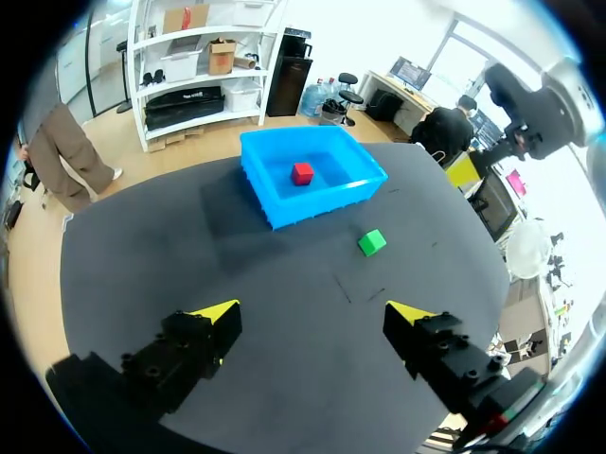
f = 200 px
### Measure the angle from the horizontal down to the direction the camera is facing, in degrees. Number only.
55

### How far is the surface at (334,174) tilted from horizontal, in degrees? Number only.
1

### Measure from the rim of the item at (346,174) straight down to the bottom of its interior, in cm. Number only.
6.8

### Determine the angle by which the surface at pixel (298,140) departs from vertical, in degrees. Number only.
5

